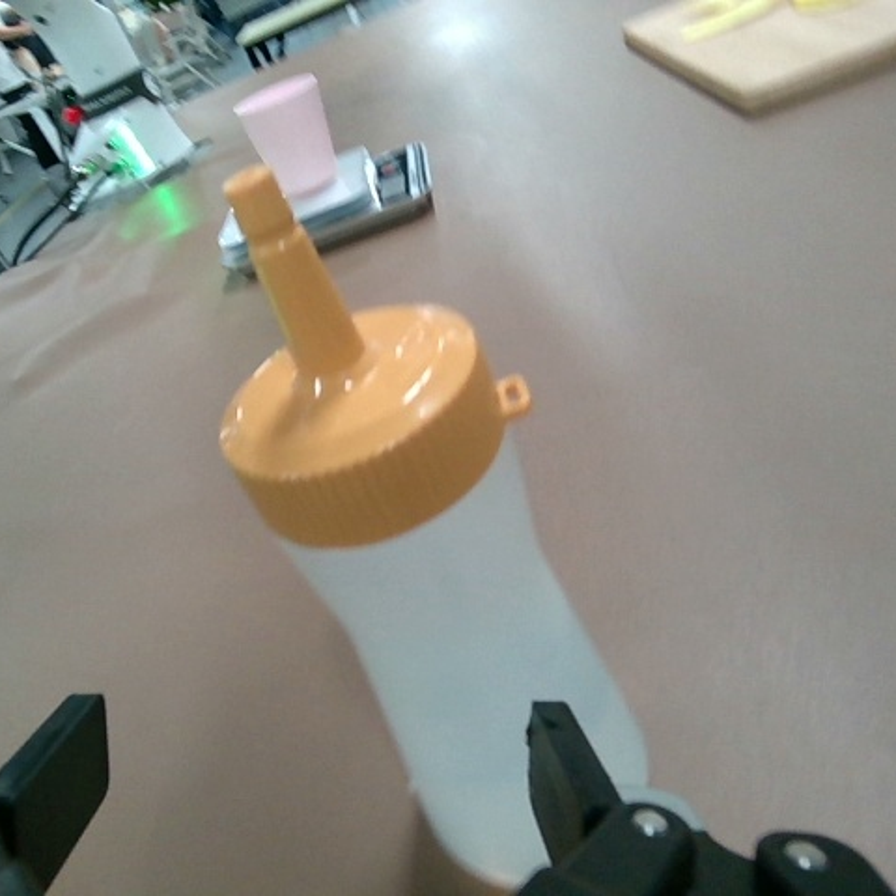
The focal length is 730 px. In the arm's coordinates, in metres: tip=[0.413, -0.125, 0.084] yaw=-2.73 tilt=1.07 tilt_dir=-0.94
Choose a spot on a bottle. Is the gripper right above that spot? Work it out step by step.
Bottle: at (364, 439)
Where the gripper would land: (446, 867)
Offset right in the image: about 0.038 m (as if seen from straight overhead; perspective puts the point's pixel left of the landing spot)
Offset up in the image: about 0.001 m
Image right, in the arm's axes = (cos(yaw), sin(yaw)) = (cos(-2.73), sin(-2.73)) = (-0.916, -0.400)
Image up, in the arm's axes = (-sin(yaw), cos(yaw)) = (0.400, -0.916)
Move = offset right * image right + offset up * image up = 0.038 * (-0.916, -0.400) + 0.001 * (0.400, -0.916) = (-0.034, -0.016) m
New position = tip + move = (0.413, -0.125) + (-0.034, -0.016) = (0.379, -0.141) m
Length of the move = sqrt((-0.034)^2 + (-0.016)^2) = 0.038 m
Lined up (within 0.02 m)? 0.038 >= 0.02, so no
